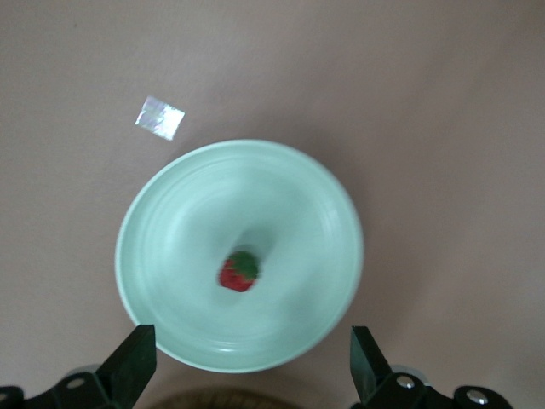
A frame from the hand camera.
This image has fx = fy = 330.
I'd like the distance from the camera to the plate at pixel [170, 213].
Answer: roughly 26.6 cm
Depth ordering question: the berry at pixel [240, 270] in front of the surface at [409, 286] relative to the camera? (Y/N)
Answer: Y
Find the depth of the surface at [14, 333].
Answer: roughly 26.9 cm
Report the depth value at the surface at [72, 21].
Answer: roughly 23.5 cm
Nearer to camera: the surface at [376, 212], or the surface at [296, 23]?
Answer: the surface at [296, 23]
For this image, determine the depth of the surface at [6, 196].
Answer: roughly 24.9 cm
